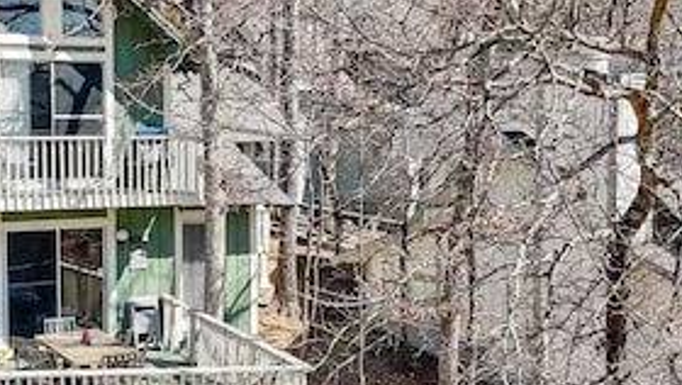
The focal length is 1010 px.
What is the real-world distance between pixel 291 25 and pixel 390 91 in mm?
3911

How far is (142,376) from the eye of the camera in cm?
1037

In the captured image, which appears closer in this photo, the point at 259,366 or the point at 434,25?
the point at 259,366

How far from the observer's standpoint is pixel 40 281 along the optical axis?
13278mm

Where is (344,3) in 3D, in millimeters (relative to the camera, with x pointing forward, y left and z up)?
(13561, -27, 2504)

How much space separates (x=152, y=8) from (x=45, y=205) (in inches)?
122

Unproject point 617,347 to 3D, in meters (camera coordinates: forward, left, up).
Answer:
(9.06, -2.35, -1.33)

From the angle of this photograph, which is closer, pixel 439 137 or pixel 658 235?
pixel 439 137

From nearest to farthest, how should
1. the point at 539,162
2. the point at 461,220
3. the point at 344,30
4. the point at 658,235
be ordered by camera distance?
the point at 539,162 → the point at 461,220 → the point at 344,30 → the point at 658,235

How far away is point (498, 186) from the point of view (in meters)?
16.7

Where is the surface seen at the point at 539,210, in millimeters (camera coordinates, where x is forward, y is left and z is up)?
(8921, -1671, -157)

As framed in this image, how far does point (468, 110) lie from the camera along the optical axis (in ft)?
34.6

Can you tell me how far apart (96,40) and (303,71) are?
3242mm

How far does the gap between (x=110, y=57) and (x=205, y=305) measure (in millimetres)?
3546

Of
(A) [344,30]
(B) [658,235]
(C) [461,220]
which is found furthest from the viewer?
(B) [658,235]

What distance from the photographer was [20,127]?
12849mm

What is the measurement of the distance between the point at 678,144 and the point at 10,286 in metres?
8.27

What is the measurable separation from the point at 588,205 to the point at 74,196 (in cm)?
599

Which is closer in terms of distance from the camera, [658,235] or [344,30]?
[344,30]

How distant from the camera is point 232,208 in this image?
14.0 m

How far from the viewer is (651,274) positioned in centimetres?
1466

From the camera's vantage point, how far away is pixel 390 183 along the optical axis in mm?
20908

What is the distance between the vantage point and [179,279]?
13.9m
